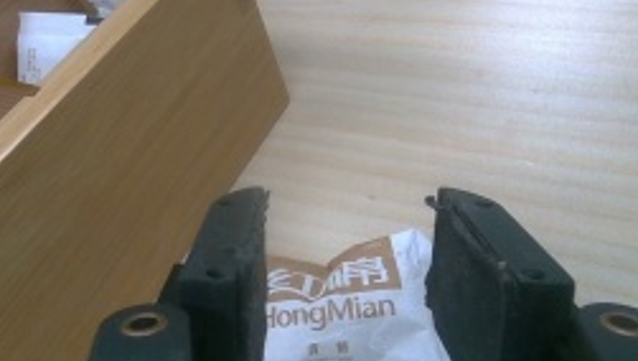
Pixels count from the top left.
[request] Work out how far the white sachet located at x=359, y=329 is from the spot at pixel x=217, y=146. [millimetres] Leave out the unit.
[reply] 82
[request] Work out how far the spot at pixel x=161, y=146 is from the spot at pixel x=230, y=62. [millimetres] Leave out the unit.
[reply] 40
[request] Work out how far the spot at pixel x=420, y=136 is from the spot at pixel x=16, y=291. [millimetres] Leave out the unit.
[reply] 137
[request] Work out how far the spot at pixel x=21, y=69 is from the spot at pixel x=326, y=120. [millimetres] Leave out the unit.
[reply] 113
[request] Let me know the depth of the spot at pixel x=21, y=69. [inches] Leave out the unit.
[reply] 7.7
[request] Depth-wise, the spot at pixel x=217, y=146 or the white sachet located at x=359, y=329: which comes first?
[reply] white sachet located at x=359, y=329
